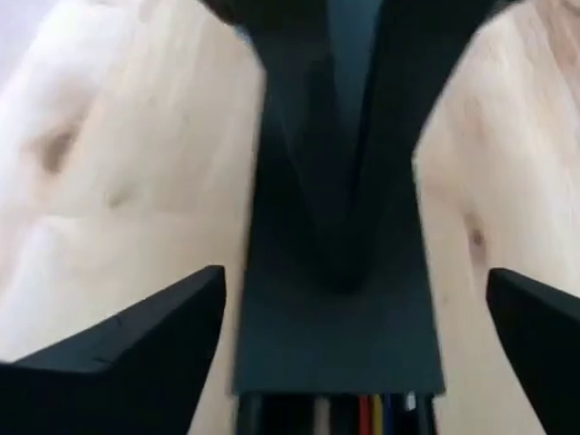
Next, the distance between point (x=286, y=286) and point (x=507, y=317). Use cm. About 5.5 cm
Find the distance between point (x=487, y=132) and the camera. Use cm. About 19.4 cm
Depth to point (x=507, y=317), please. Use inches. About 3.6 in
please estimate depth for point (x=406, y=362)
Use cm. About 9.4 cm
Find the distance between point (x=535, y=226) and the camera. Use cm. About 16.4 cm
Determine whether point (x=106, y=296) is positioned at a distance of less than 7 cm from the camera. No
